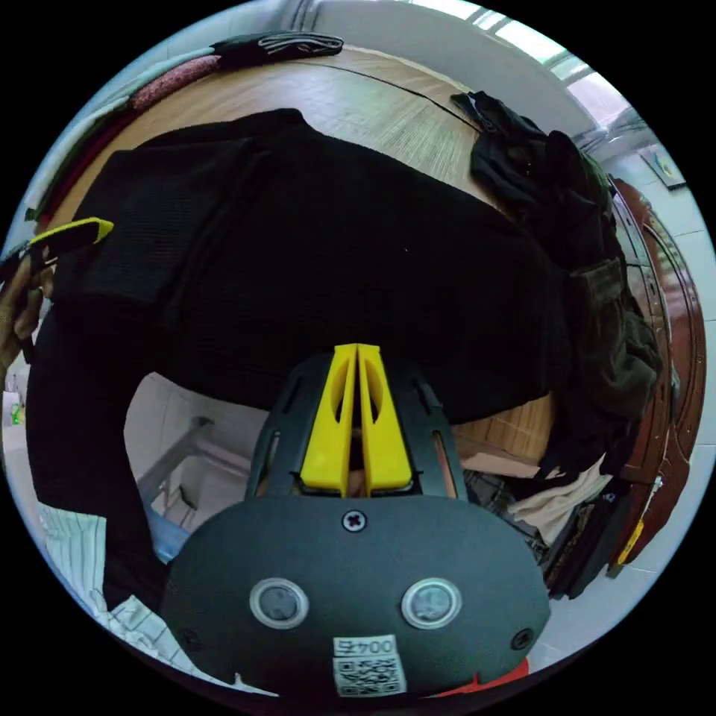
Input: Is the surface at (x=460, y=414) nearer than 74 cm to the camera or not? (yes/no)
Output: yes
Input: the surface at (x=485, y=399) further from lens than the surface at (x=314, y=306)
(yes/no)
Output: yes
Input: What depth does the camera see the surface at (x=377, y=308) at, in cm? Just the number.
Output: 27.0
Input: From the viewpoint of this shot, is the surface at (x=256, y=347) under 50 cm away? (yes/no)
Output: yes
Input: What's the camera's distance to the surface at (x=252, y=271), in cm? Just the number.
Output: 23.6
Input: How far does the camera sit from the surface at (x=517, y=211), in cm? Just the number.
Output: 44.0
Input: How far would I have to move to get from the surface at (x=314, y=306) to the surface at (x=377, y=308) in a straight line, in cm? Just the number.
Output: 8.2
